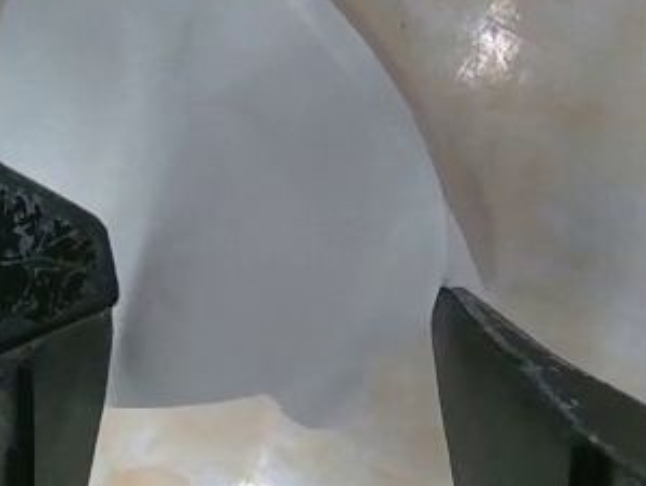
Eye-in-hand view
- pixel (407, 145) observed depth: 15.5 cm
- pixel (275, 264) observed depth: 16.9 cm
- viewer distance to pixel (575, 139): 14.7 cm
